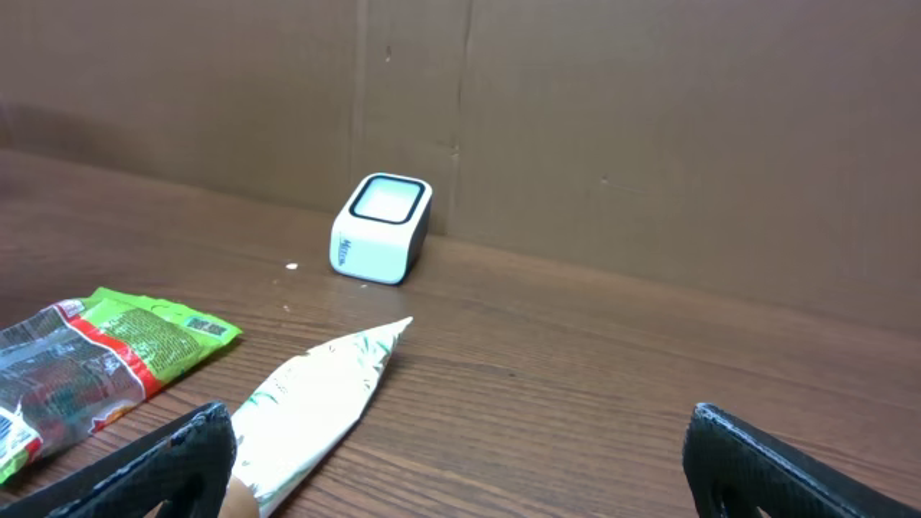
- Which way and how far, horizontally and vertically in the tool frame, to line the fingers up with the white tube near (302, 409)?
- To center the white tube near (302, 409) on the tool axis, the gripper moves 9.8 centimeters to the left and 13.9 centimeters down.
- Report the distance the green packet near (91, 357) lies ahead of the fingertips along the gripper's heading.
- About 18.6 centimeters, forward only.
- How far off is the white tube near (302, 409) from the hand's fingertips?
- 23.1 centimeters from the fingertips.
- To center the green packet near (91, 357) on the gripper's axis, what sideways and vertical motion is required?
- You'd move 25.1 centimeters to the left and 12.3 centimeters down.
